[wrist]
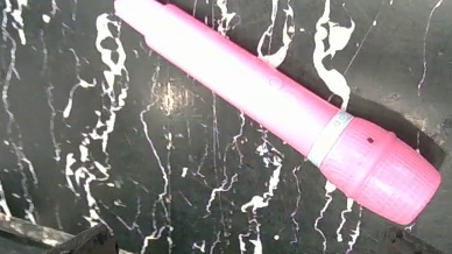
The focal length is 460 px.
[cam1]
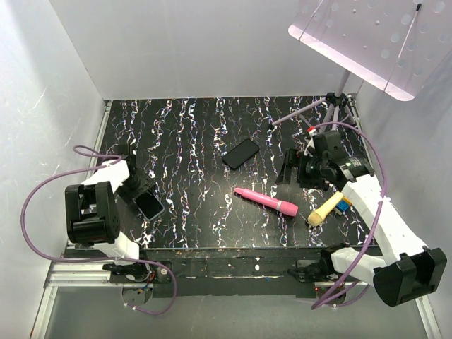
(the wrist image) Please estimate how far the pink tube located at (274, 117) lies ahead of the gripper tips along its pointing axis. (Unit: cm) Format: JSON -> {"estimate_cm": 12.2}
